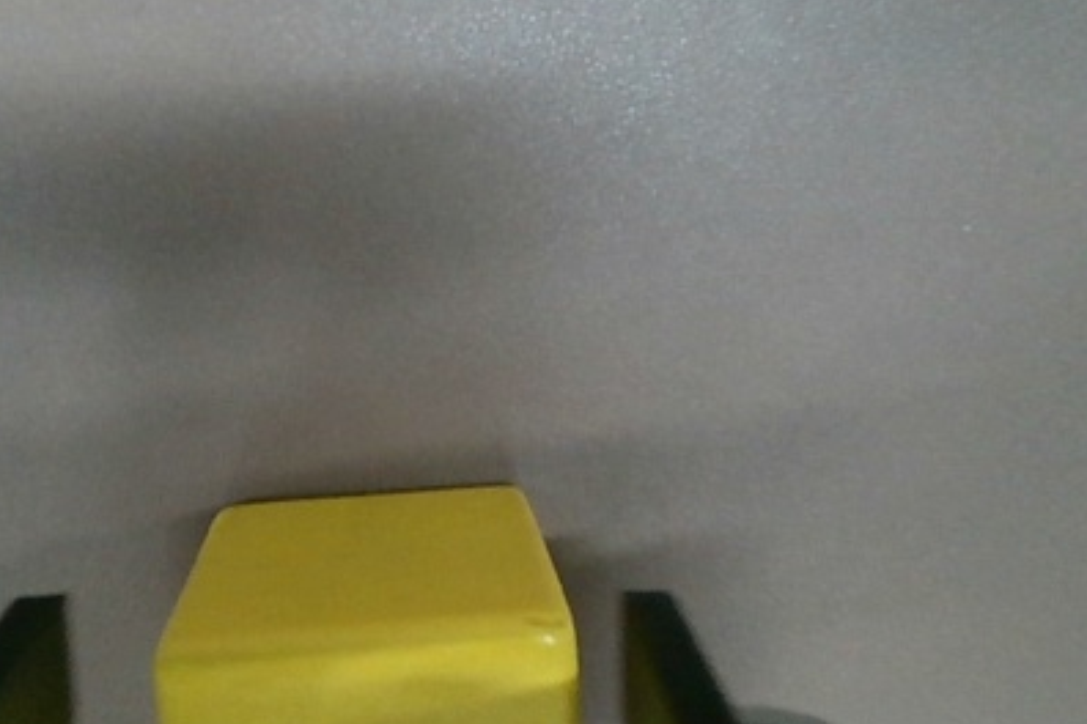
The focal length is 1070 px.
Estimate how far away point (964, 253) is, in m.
0.17
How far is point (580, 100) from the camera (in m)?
0.16
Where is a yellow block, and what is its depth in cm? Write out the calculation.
Pixel: (369, 665)
Edges: (160, 701), (577, 686)
Size in pixels = √((577 − 160)² + (701 − 686)²) = 417 px
Real size ≈ 4.9 cm
Distance from the camera = focal length × real size ÷ size in pixels = 1070 × 4.9 ÷ 417 = 12.6 cm
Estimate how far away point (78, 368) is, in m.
0.17
